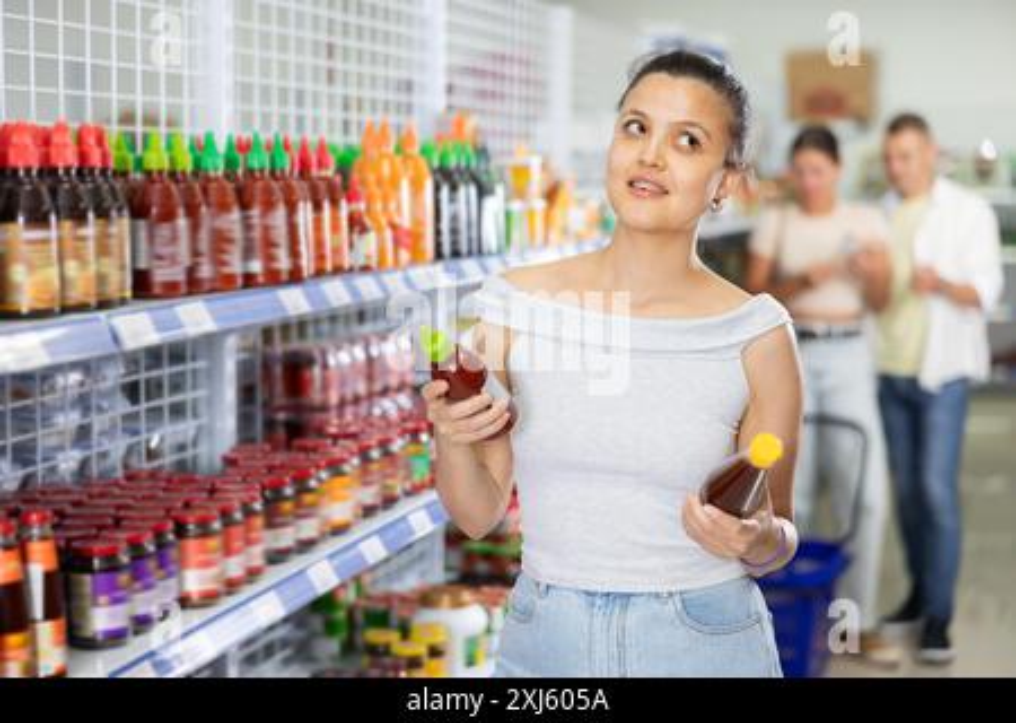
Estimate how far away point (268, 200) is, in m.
3.20
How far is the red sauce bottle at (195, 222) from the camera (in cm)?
296.3
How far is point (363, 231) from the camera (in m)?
3.68
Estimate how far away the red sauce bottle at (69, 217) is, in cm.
250.8
